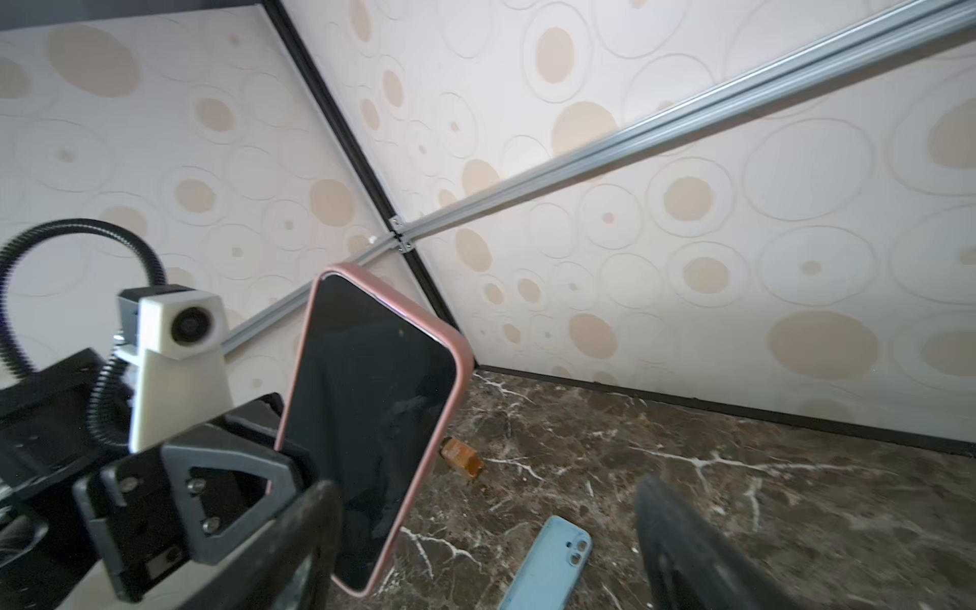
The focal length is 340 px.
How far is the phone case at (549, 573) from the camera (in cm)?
44.5
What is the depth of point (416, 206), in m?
0.832
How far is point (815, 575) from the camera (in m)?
0.349
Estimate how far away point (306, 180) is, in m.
0.781
